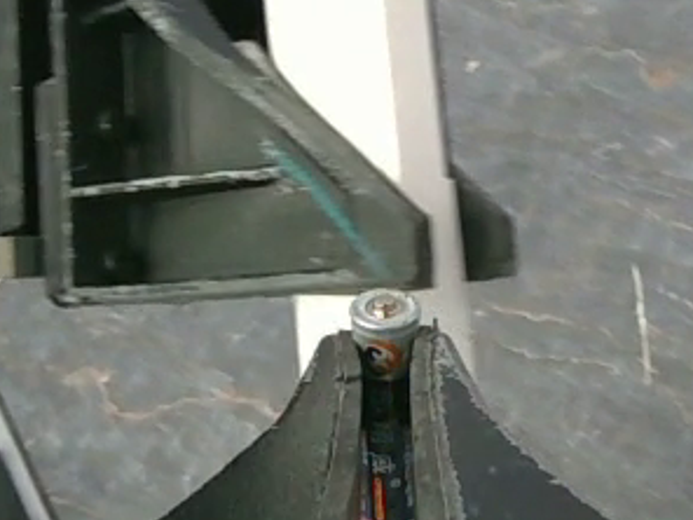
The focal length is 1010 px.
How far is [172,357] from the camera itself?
0.629m

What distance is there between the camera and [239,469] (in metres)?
0.095

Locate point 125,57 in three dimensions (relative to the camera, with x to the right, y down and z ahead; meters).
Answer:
(-0.049, -0.045, 0.227)

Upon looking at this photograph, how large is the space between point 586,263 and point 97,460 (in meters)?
0.307

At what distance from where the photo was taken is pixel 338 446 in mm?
100

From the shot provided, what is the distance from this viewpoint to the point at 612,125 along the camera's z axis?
59.0 cm

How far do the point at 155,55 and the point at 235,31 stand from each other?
0.032 metres

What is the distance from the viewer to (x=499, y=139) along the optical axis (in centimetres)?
62.1

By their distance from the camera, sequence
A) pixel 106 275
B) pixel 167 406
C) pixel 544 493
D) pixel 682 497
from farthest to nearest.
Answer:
pixel 167 406 > pixel 682 497 > pixel 106 275 > pixel 544 493

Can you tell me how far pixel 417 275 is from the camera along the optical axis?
18.3 cm

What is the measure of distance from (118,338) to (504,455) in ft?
1.914

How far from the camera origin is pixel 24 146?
228 mm

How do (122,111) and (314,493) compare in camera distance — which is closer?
(314,493)

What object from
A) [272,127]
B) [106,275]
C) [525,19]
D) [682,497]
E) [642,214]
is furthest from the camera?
[525,19]

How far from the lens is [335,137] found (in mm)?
199

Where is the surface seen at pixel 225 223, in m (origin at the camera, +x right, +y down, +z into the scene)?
(-0.025, -0.008, 0.212)

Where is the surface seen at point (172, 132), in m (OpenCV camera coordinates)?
(-0.037, -0.028, 0.221)

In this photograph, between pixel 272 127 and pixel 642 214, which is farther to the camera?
pixel 642 214

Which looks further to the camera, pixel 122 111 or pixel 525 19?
pixel 525 19

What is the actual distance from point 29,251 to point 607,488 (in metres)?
0.333

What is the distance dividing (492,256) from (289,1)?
67mm

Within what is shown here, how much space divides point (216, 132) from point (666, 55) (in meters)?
0.460

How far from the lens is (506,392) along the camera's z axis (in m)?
0.522
